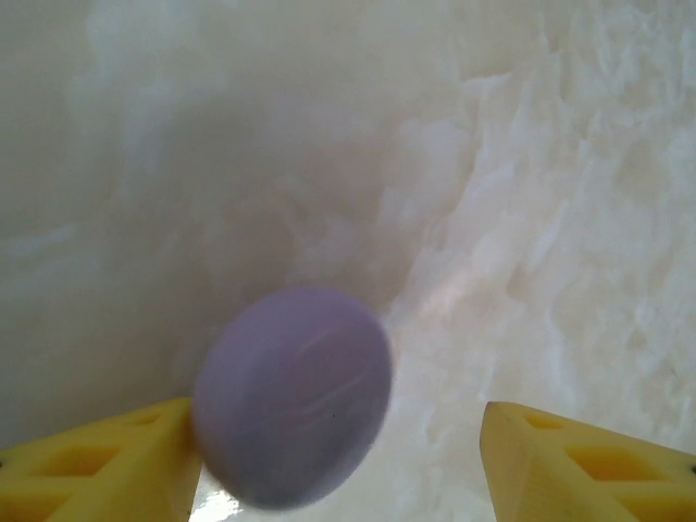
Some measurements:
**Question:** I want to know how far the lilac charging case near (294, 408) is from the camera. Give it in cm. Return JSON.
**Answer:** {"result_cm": 8.4}

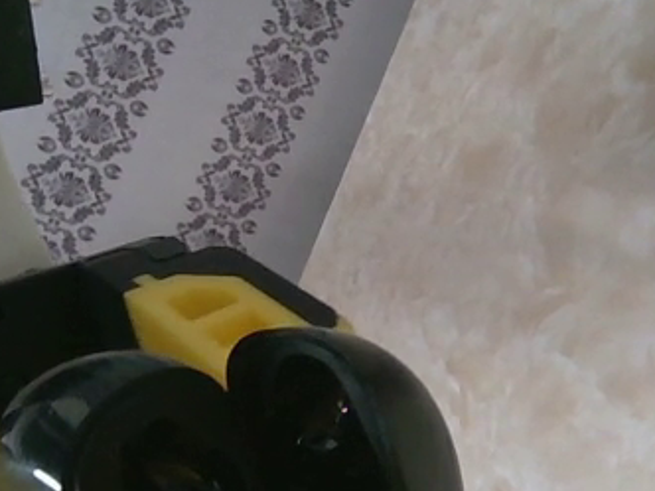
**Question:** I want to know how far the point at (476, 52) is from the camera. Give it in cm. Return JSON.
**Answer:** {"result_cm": 57.4}

